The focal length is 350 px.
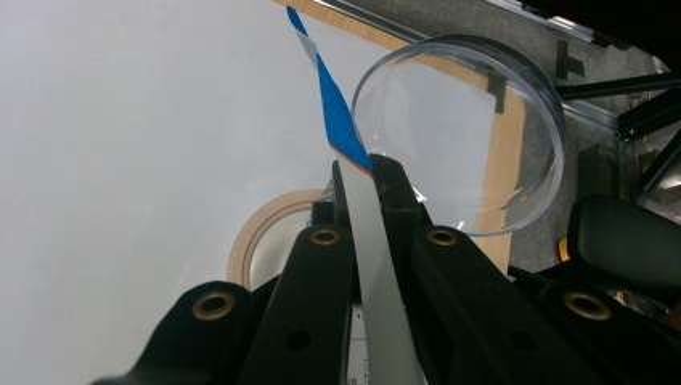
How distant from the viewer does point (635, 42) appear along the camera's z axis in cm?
118.7

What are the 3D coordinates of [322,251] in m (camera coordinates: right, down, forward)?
(-0.004, 0.013, 0.075)

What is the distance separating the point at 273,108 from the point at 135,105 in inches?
3.99

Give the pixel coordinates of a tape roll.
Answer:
(260, 236)

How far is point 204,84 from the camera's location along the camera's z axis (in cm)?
27.5

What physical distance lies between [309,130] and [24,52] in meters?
0.212

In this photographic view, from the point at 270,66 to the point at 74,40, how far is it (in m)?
0.146

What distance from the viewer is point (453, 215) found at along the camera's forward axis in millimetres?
145

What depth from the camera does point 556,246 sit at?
109.2 centimetres

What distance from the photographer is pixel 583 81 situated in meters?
1.356

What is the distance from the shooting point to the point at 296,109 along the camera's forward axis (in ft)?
0.941

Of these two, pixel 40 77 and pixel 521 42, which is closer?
pixel 40 77

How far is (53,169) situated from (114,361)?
5.22 inches

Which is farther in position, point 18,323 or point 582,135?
point 582,135

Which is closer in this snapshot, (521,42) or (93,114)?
(93,114)

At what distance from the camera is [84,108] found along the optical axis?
0.248 m

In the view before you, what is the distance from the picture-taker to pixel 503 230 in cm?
13.2

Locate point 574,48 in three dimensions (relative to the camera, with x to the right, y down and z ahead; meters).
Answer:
(0.952, -0.587, 1.408)

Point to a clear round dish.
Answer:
(468, 135)
